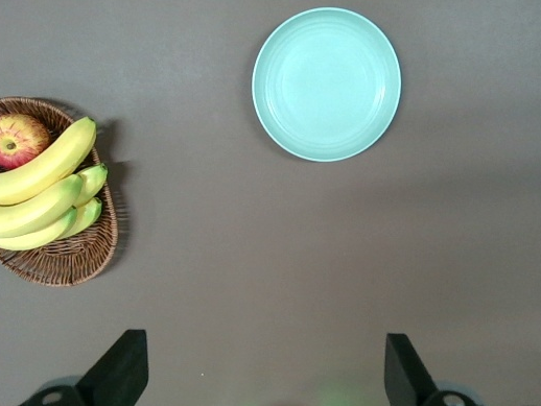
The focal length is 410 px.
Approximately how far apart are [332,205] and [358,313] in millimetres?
190

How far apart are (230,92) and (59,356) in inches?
20.83

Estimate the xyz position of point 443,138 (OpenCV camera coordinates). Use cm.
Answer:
(25.0, -9.3, 57.0)

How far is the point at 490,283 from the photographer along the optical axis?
62.8 centimetres

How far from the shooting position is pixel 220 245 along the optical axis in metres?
0.631

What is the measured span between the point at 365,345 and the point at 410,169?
0.305 m

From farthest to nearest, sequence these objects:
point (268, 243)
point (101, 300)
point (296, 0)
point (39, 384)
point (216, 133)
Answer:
1. point (39, 384)
2. point (101, 300)
3. point (268, 243)
4. point (216, 133)
5. point (296, 0)

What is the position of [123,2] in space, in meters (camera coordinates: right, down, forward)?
(-0.193, -0.265, 0.543)

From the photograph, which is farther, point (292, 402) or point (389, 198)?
point (292, 402)

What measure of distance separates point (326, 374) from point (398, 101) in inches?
18.19

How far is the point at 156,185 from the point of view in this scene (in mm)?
610

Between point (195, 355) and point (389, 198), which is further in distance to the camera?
point (195, 355)

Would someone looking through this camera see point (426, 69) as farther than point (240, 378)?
No

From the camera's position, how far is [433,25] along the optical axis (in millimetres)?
531

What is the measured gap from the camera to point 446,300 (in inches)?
25.16

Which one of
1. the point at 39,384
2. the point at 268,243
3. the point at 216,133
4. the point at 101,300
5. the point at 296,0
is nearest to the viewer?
the point at 296,0

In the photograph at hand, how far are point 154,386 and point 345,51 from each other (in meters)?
0.627

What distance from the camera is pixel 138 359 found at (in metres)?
0.146

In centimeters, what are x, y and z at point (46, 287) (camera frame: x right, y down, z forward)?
(-35.8, 13.6, 66.5)

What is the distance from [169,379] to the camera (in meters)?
0.703

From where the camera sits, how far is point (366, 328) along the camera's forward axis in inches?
25.94

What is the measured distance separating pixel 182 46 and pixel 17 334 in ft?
1.784

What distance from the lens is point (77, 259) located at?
2.071 feet
